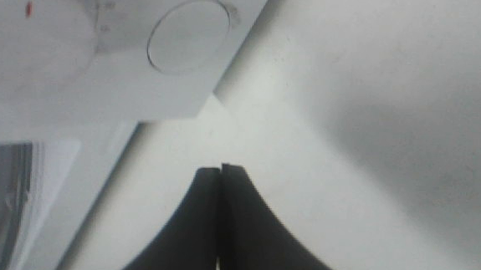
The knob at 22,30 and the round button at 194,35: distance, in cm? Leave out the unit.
6.6
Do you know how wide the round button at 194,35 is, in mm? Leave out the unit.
35
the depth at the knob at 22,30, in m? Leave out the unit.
0.102
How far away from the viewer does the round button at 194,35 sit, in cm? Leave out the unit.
15.5
